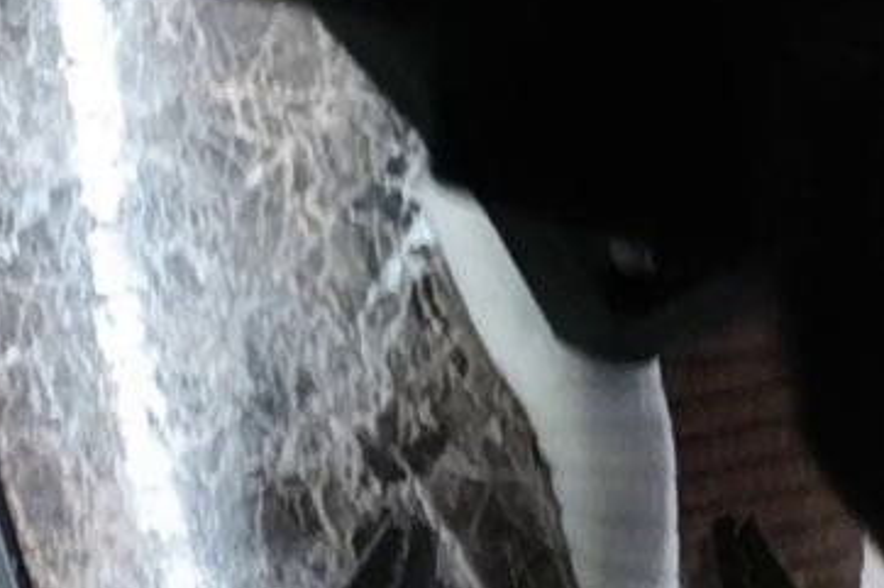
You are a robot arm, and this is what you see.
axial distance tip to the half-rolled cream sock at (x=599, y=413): 0.04 meters.
